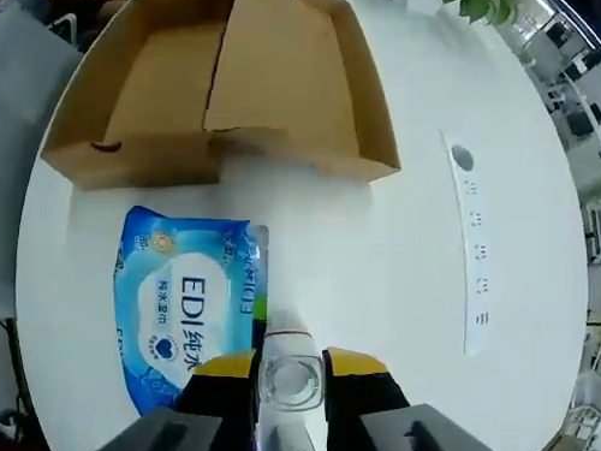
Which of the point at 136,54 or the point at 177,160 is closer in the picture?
the point at 177,160

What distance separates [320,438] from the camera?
18.5 centimetres

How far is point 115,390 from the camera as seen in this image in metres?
0.162

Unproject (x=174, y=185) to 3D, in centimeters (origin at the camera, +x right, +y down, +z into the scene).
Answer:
(-11.9, -3.9, 21.8)

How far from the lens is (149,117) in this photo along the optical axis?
23.0cm

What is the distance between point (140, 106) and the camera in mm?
232

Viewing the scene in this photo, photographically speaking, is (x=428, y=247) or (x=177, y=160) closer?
(x=177, y=160)

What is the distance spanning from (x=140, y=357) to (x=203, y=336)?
2.43 inches

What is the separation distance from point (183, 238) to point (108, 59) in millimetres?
250

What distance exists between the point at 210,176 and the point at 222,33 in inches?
9.83

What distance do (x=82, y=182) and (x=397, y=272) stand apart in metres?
0.326

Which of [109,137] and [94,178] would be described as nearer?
[94,178]

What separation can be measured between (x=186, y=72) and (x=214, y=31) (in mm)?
98

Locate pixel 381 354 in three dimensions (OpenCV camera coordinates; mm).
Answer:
(81, 124, 216)

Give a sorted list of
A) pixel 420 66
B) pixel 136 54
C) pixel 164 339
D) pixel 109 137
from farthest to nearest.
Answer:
pixel 420 66 > pixel 136 54 > pixel 109 137 > pixel 164 339

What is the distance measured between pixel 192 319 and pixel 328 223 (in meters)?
0.146

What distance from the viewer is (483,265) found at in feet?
0.847

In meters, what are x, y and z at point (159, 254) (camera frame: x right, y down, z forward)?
(-0.107, 0.021, 0.171)

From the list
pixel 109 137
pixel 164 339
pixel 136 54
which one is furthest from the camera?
pixel 136 54

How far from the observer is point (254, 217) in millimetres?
227

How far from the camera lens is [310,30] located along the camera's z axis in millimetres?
258

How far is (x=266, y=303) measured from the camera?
0.202 meters

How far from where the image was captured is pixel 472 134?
0.309 meters
